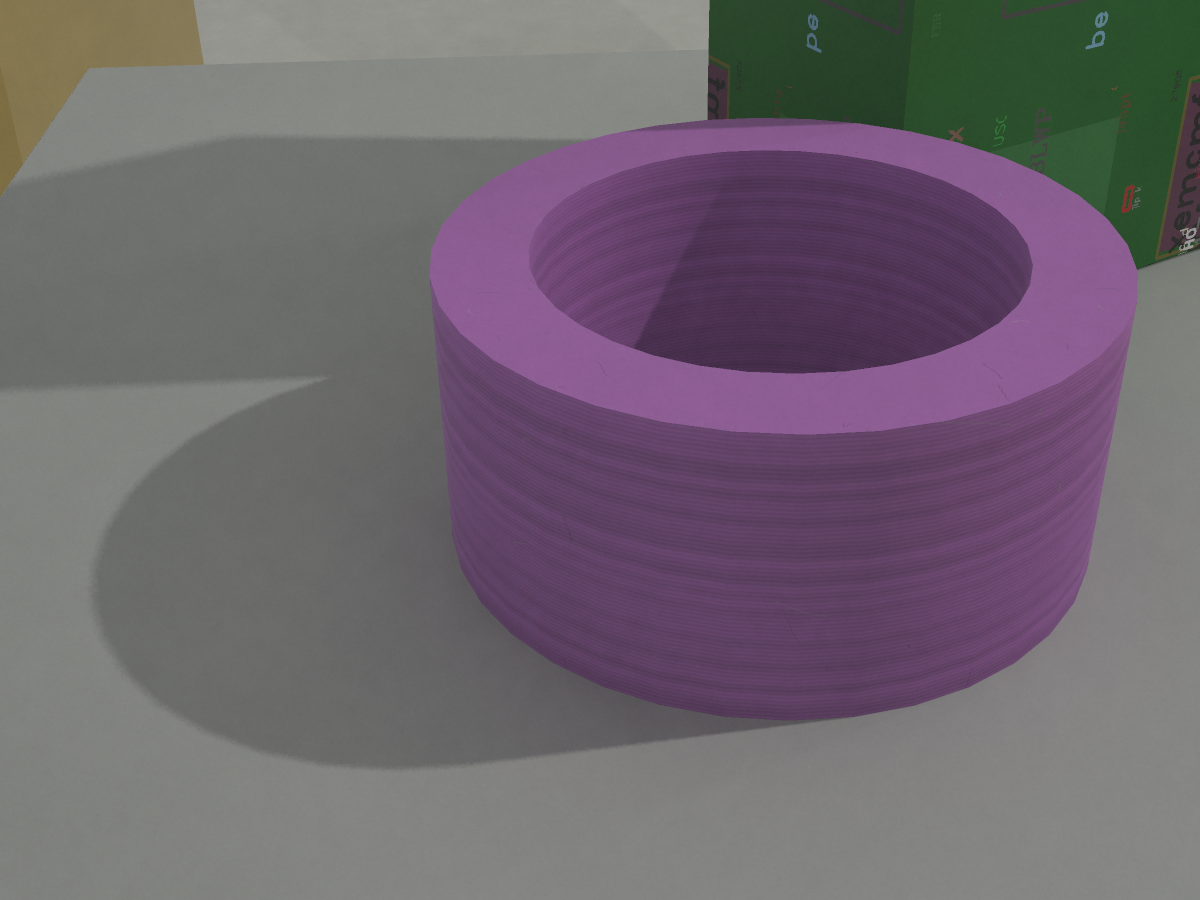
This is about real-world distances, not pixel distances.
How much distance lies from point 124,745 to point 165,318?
128 mm

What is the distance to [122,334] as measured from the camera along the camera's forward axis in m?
0.32

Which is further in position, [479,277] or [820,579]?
[479,277]

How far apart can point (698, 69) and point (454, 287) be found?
9.20 inches

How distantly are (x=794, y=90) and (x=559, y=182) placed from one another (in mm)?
69

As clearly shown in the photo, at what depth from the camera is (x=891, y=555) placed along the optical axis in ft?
0.69

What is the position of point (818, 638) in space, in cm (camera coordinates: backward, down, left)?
(-21.6, 2.6, -3.0)

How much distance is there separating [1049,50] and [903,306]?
0.193ft

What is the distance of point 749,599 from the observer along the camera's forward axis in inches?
8.39

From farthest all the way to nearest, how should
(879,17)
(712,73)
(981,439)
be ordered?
(712,73) → (879,17) → (981,439)

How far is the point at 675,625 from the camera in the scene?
21.9 cm

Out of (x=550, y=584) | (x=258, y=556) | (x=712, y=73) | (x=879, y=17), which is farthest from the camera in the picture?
(x=712, y=73)

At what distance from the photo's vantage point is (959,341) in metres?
0.27

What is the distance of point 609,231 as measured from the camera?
27.1 cm

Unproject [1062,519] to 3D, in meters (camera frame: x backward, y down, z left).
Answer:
(-0.225, 0.010, -0.066)

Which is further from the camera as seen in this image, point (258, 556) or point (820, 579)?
point (258, 556)

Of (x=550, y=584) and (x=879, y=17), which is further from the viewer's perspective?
(x=879, y=17)

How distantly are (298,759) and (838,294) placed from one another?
0.13m

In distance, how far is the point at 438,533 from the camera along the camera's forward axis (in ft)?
0.86

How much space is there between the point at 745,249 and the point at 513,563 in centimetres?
8.3

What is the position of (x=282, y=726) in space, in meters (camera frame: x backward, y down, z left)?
(-0.225, 0.039, 0.045)

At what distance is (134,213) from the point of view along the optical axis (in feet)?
1.22

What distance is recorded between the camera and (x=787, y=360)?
0.30 meters
